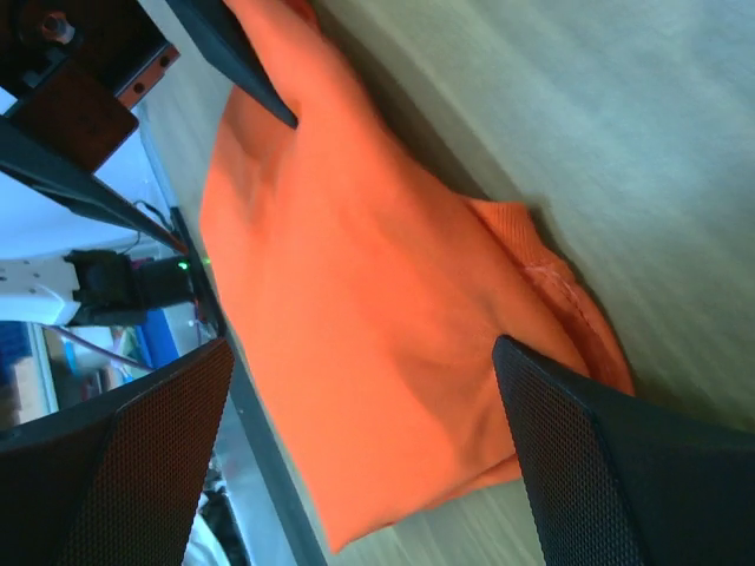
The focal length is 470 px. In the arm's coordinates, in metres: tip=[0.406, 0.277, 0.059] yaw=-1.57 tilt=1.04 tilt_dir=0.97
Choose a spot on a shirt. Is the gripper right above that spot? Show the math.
Shirt: at (355, 236)
Spot straight below the gripper: (422, 326)
Offset right in the picture ≈ -0.036 m
Offset up in the picture ≈ 0.026 m
Picture right, in the arm's axes = (cos(yaw), sin(yaw)) = (cos(-1.57), sin(-1.57)) = (0.001, -1.000)
Picture up, in the arm's axes = (-sin(yaw), cos(yaw)) = (1.000, 0.001)
Move = offset right × picture right + offset up × picture up = -0.036 × (0.001, -1.000) + 0.026 × (1.000, 0.001) = (0.026, 0.036) m
Target = tip + move = (0.406, 0.277) + (0.026, 0.036) = (0.432, 0.313) m
Distance to move = √(0.026² + 0.036²) = 0.044 m
Lined up (within 0.02 m)? 0.044 ≥ 0.02, so no
